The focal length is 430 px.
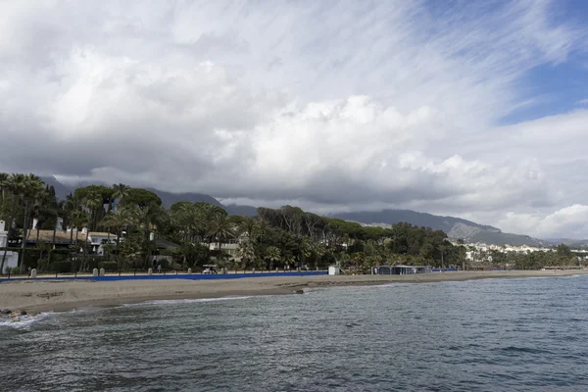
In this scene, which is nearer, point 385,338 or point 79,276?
point 385,338

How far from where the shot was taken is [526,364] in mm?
18391

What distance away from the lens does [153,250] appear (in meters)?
74.6

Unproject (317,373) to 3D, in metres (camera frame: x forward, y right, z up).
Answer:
(16.39, 0.87, -6.76)

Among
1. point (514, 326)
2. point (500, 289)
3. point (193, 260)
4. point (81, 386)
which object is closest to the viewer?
point (81, 386)

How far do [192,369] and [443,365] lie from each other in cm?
1019

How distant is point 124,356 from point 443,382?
1277 centimetres

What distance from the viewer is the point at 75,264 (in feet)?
195

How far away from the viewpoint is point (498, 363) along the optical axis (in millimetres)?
18438

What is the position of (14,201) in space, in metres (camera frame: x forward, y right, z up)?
(54.34, -35.24, -0.68)

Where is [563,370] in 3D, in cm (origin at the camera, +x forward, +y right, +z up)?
(1750, 1095, -709)

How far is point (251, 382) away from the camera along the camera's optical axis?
15125 mm

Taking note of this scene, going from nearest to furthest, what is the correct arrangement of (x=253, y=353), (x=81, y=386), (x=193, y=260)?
(x=81, y=386) < (x=253, y=353) < (x=193, y=260)

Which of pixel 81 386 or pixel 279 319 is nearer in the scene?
pixel 81 386

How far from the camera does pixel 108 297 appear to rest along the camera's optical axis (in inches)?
1582

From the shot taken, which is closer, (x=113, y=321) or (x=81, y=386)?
(x=81, y=386)

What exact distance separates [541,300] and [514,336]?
2705 centimetres

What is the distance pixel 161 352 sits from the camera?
1895cm

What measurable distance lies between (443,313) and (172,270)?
160 feet

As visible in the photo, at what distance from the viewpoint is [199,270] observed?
241 feet

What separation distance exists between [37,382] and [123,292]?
2959 cm

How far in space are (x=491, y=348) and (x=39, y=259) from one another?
57.5 metres

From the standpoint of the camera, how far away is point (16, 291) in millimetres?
35469
